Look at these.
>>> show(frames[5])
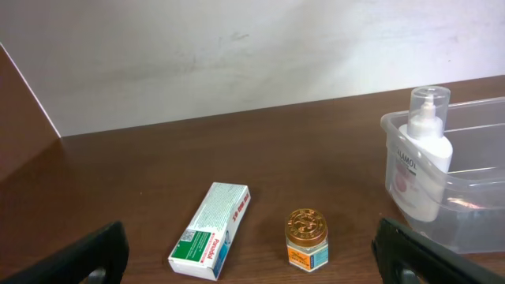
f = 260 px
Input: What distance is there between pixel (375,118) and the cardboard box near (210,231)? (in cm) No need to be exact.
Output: Around 38 cm.
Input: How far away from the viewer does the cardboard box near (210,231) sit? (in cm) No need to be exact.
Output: 27 cm from the camera.
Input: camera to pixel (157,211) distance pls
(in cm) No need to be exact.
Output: That's 36 cm.
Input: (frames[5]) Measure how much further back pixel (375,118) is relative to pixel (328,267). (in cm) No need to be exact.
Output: Pixel (375,118) is 24 cm farther back.
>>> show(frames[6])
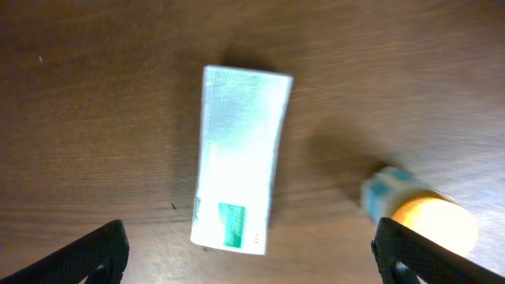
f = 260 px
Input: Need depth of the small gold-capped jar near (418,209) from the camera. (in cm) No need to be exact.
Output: 14 cm from the camera.
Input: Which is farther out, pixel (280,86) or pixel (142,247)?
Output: Pixel (142,247) sits farther back.
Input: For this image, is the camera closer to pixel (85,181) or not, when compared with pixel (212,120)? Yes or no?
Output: no
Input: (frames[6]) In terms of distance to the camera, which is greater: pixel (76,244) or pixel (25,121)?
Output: It's pixel (25,121).
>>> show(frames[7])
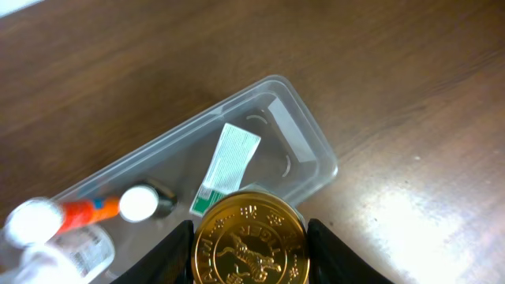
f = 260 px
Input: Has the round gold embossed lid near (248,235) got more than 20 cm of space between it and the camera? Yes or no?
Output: no
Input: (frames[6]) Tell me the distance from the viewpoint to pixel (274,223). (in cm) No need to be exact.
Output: 20 cm from the camera.
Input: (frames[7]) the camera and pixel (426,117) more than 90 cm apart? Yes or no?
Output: no
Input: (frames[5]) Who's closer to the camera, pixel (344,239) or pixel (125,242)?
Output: I'd say pixel (125,242).
